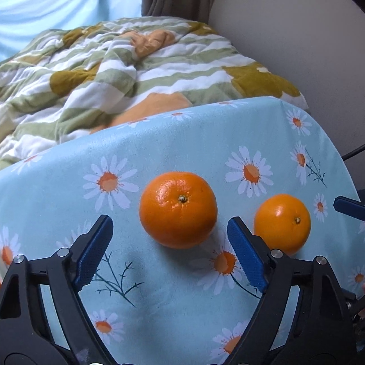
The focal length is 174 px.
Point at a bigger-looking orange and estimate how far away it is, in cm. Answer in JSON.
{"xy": [178, 209], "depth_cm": 10.6}
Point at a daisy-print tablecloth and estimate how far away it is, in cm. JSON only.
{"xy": [143, 308], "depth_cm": 11.2}
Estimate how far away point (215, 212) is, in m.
0.118
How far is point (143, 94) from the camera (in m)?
0.436
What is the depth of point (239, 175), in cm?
17.1
